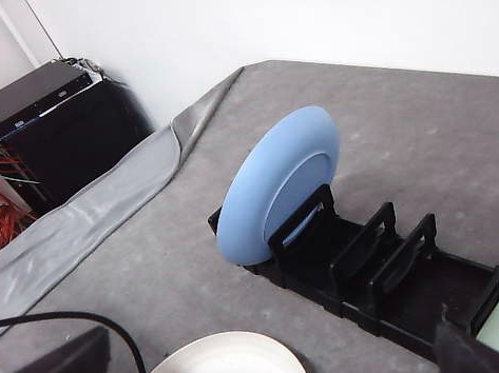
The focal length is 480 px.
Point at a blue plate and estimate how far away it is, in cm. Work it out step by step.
Pixel: (295, 158)
Edge pixels: (221, 253), (330, 117)
Size in the image = √((330 − 221)² + (253 − 117)²) = 174 px
Actual size ≈ 18.5 cm
Distance = focal length × actual size ÷ size in the image = 480 × 18.5 ÷ 174 = 51.0 cm
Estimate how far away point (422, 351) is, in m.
0.442
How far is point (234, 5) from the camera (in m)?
1.055
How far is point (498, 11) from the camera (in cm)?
68.7
